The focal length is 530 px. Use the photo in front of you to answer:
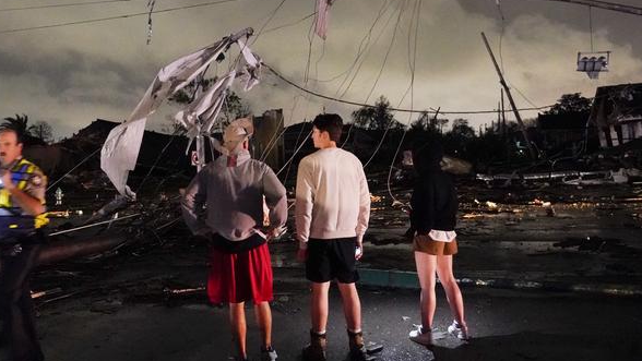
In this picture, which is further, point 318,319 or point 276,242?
point 276,242

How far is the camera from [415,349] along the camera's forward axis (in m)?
4.45

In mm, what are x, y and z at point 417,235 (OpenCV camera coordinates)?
(801, 454, 4439)

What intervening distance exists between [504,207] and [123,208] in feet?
39.8

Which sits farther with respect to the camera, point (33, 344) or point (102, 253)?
point (102, 253)

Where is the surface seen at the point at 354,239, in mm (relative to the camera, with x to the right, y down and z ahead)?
(264, 471, 4241)

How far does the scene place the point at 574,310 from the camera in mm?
5505

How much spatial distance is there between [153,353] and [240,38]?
229 inches

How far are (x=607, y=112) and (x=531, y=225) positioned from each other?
99.1ft

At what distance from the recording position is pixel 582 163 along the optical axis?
95.9 ft

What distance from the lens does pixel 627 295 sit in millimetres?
5984

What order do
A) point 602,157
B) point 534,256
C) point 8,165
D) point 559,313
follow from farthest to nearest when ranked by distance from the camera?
point 602,157 → point 534,256 → point 559,313 → point 8,165

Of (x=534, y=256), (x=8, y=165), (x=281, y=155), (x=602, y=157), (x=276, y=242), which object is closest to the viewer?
(x=8, y=165)

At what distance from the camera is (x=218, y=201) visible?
12.7 ft

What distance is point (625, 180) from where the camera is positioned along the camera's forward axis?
942 inches

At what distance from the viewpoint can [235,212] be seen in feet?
12.5

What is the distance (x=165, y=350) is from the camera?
4.62 m

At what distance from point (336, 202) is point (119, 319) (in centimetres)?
314

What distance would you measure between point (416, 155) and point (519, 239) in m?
7.62

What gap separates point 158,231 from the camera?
11.2 metres

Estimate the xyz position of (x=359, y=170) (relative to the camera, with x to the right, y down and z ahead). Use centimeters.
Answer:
(31, -8, 431)

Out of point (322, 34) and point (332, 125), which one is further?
point (322, 34)

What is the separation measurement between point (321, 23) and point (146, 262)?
5457 mm
